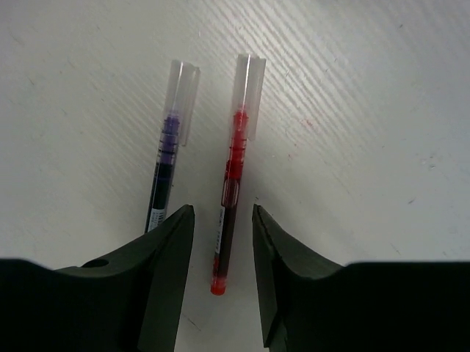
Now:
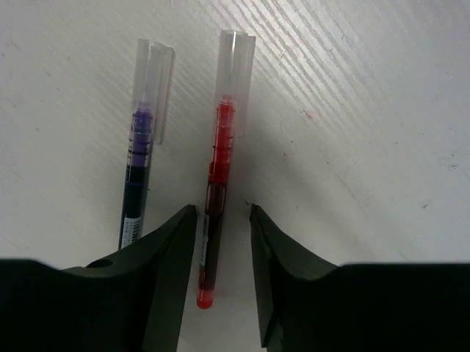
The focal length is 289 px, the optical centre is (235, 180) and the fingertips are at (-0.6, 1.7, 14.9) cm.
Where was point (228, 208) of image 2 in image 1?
[241, 201]
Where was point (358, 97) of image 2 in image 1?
[349, 108]
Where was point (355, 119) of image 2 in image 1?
[347, 126]
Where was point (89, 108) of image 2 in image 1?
[127, 116]
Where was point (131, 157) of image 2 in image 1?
[161, 155]
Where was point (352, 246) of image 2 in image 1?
[349, 240]
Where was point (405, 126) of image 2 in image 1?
[389, 132]
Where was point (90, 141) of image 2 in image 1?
[125, 144]
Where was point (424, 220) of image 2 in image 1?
[411, 215]
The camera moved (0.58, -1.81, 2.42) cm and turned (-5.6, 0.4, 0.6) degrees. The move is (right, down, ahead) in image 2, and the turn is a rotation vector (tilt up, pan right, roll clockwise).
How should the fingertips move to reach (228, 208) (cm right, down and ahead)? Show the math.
In image 1: (241, 201)
Lens distortion: small
Corrected for the turn = (241, 201) rotated by (5.6, -0.4, -0.6) degrees = (239, 173)
Parallax in y = 173 − 208 = -35 px
Pixels from centre = 173 − 180 = -7 px
Depth = (focal length × move down − pixels from centre × move ahead) ÷ parallax = (289 × (-1.81) − (-7) × 2.42) ÷ (-35) = (-523.09 − (-16.94)) ÷ (-35) = -506.15 ÷ (-35) = 14.5 cm
Right of the camera = (x − centre x) × depth ÷ focal length = (228 − 235) × 14.5 ÷ 289 = -0.4 cm
Down from the camera = (y − centre y) × depth ÷ focal length = (208 − 180) × 14.5 ÷ 289 = 1.4 cm
From the fingertips = (right, down, depth) − fingertips = (-0.4, 1.4, 14.5) − (-0.6, 1.7, 14.9) = (0.2, -0.3, -0.4) cm
Between the fingers? yes
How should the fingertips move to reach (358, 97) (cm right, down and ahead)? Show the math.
In image 1: (349, 108)
Lens distortion: small
Corrected for the turn = (349, 108) rotated by (5.6, -0.4, -0.6) degrees = (349, 76)
Parallax in y = 76 − 97 = -21 px
Pixels from centre = 76 − 180 = -104 px
Depth = (focal length × move down − pixels from centre × move ahead) ÷ parallax = (289 × (-1.81) − (-104) × 2.42) ÷ (-21) = (-523.09 − (-251.68)) ÷ (-21) = -271.41 ÷ (-21) = 12.9 cm
Right of the camera = (x − centre x) × depth ÷ focal length = (358 − 235) × 12.9 ÷ 289 = 5.5 cm
Down from the camera = (y − centre y) × depth ÷ focal length = (97 − 180) × 12.9 ÷ 289 = -3.7 cm
From the fingertips = (right, down, depth) − fingertips = (5.5, -3.7, 12.9) − (-0.6, 1.7, 14.9) = (6.1, -5.4, -2.0) cm
Between the fingers? no
